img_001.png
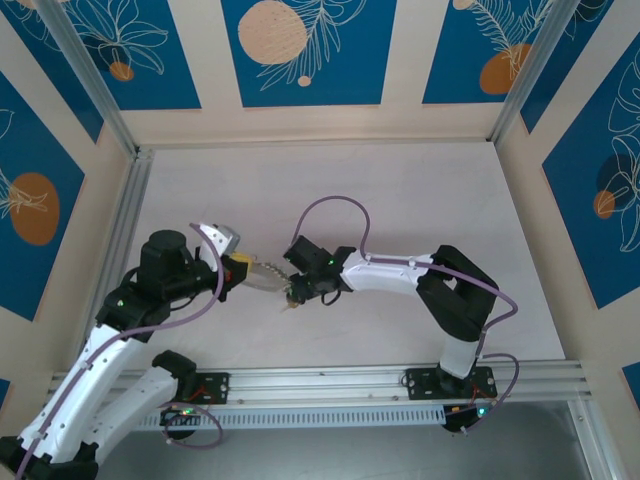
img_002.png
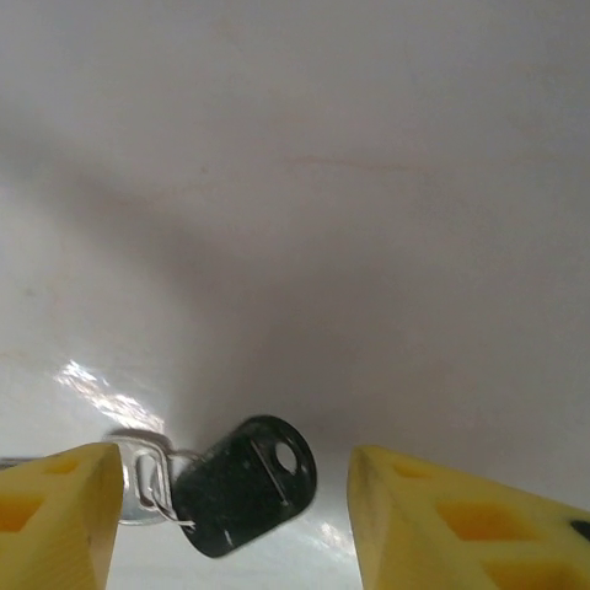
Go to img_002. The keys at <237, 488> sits 11.1 centimetres from the camera.
